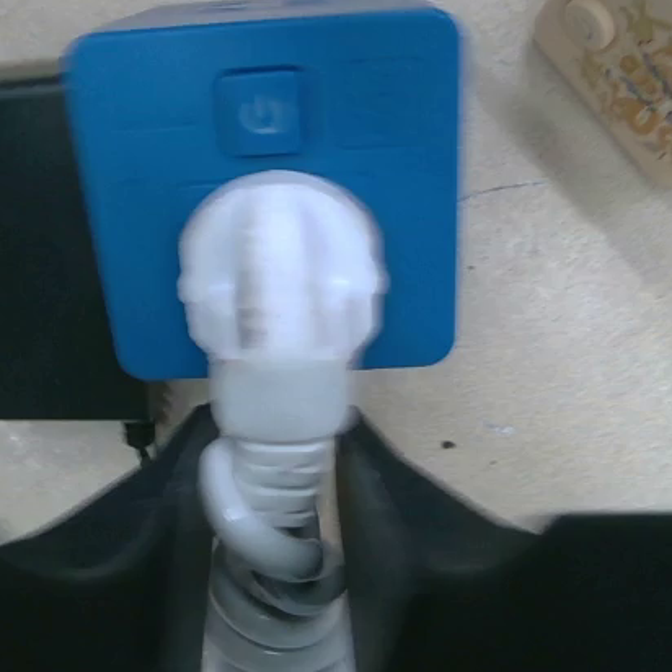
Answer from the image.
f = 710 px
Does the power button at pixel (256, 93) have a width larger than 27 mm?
no
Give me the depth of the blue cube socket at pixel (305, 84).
I'd estimate 10.2 cm.
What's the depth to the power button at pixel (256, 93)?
10.2 cm from the camera.
